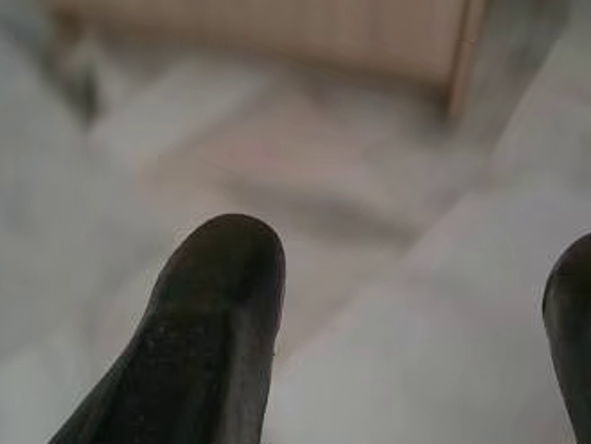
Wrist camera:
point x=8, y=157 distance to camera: 0.99 m
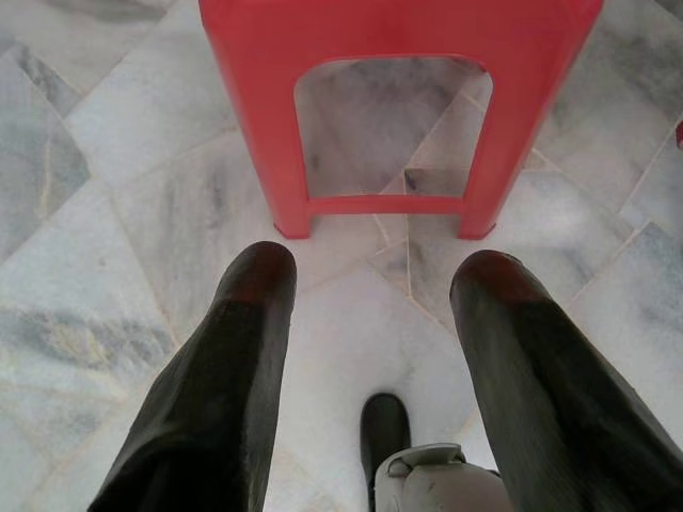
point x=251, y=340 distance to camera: 0.07 m
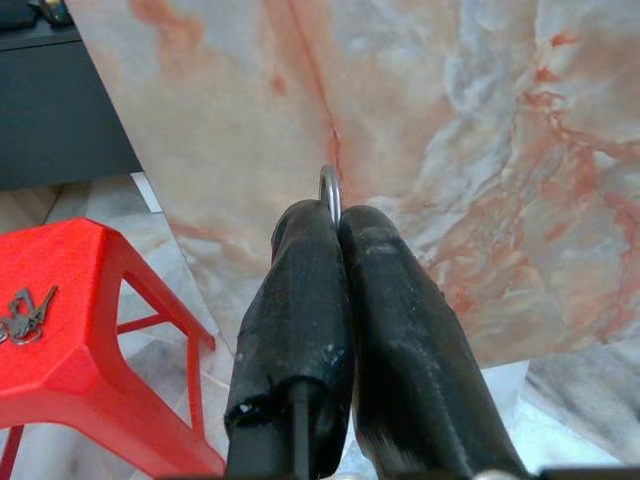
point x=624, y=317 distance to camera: 0.48 m
